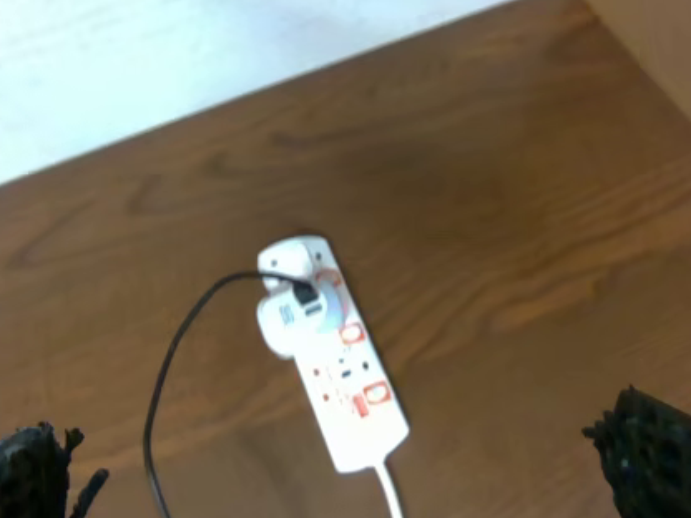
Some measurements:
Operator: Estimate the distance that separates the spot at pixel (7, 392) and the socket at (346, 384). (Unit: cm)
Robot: 32.0 cm
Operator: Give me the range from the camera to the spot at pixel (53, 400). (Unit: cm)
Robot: 48.0 cm
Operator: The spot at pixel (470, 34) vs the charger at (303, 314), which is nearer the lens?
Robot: the charger at (303, 314)
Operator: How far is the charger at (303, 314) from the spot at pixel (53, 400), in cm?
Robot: 25.2 cm
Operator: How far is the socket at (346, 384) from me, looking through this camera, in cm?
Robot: 45.1 cm
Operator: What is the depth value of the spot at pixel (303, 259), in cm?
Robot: 49.4 cm
